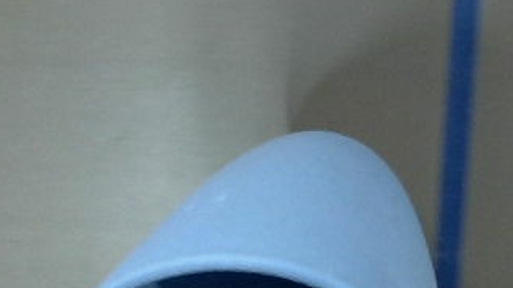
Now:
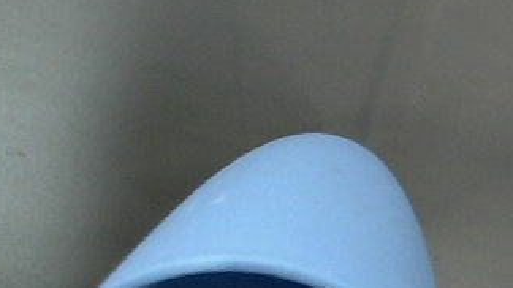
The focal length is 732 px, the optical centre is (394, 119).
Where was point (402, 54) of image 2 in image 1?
out of view
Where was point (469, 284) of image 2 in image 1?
out of view
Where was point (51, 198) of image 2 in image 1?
out of view
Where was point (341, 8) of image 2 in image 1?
out of view
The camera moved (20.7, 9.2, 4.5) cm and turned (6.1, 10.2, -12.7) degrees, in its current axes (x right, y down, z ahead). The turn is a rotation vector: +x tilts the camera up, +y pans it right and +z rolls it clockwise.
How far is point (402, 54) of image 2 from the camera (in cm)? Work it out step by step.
In image 1: out of view, so can't triangulate
Estimated depth ≈ 25.1 cm
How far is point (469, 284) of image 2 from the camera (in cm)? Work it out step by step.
In image 1: out of view, so can't triangulate
Estimated depth ≈ 26.4 cm
